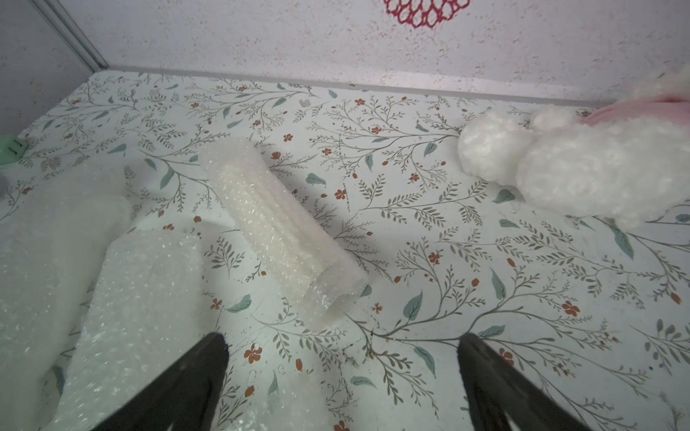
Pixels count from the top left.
left/right shift for the back roll at (275,239) (mm) = left: 67
the back roll at (275,239) distance to camera (mm) = 238
